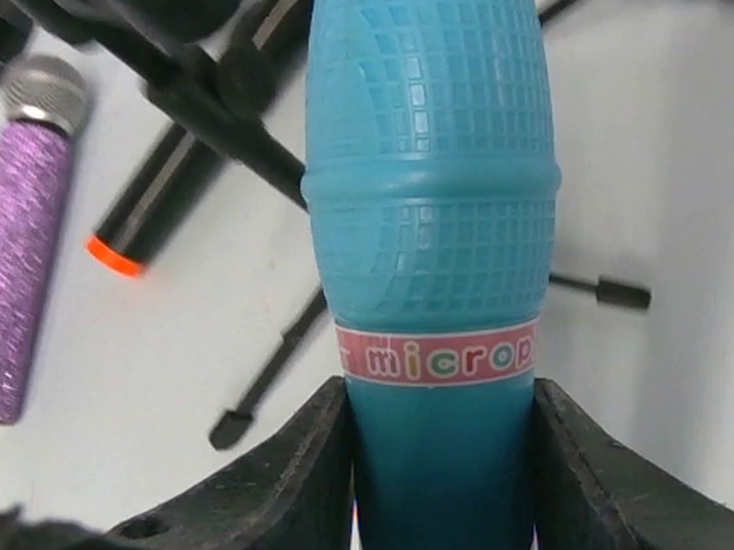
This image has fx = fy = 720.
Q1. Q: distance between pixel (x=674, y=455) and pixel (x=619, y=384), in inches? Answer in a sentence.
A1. In the real scene, pixel (x=674, y=455) and pixel (x=619, y=384) are separated by 1.4 inches, point to point.

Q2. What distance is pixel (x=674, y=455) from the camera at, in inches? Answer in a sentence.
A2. The camera is separated from pixel (x=674, y=455) by 10.1 inches.

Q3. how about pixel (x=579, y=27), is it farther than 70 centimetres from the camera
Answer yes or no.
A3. No.

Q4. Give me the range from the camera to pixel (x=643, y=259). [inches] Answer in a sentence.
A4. From where the picture was taken, pixel (x=643, y=259) is about 11.4 inches away.

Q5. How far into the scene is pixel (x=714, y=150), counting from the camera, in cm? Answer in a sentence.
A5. In camera coordinates, pixel (x=714, y=150) has a depth of 29.1 centimetres.

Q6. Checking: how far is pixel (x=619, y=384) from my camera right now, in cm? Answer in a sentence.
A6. The estimated depth of pixel (x=619, y=384) from the camera is 27.7 centimetres.

